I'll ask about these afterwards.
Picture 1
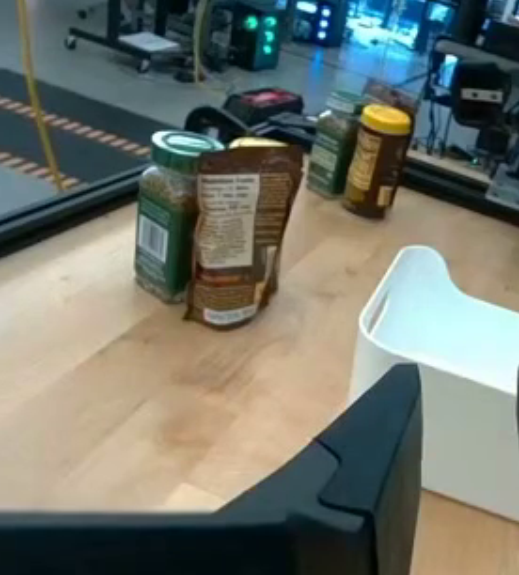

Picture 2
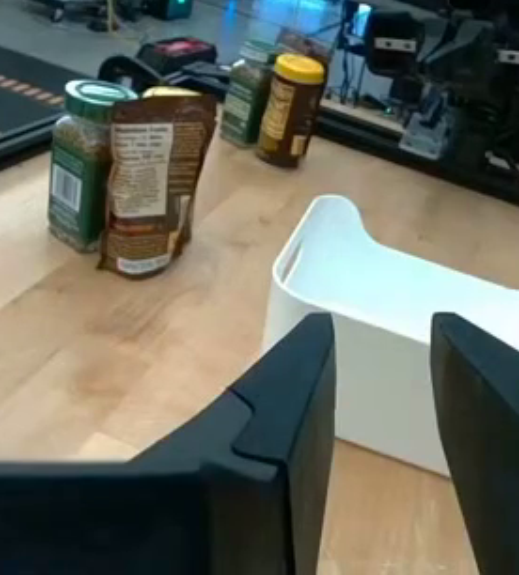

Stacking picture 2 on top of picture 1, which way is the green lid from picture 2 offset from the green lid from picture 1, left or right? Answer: left
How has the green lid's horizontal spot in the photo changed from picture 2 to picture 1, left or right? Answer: right
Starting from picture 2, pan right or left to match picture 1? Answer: left
